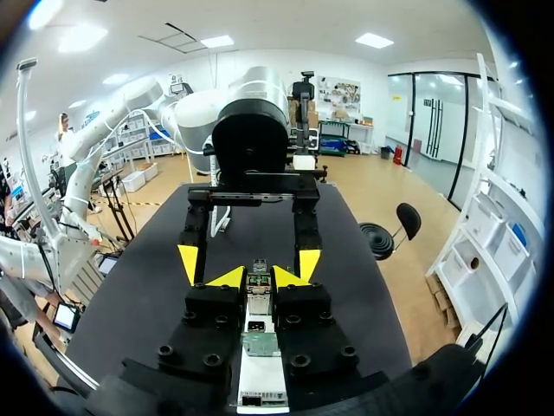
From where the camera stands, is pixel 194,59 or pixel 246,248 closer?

pixel 246,248

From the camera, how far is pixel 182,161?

3.71m

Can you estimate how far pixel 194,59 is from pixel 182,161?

2.59m

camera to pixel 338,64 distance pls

3.12m

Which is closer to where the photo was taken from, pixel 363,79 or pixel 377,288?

pixel 377,288

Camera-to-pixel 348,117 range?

3.70m

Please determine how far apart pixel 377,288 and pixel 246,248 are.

0.32m

